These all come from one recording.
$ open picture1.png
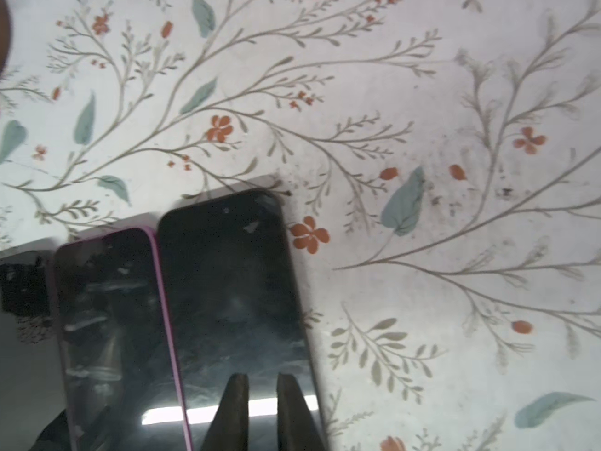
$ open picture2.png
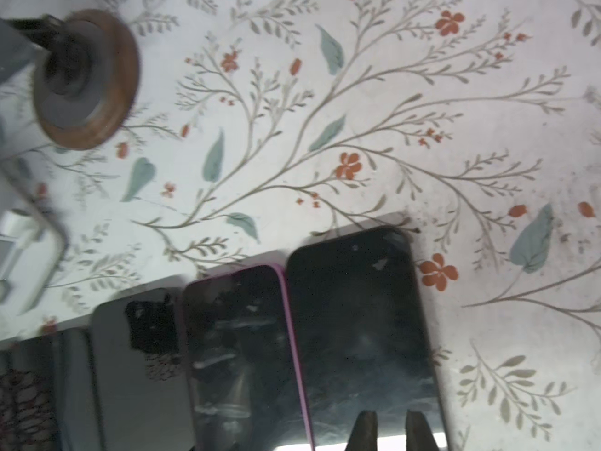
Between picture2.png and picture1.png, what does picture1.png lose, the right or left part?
left
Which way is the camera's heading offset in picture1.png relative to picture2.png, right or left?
right
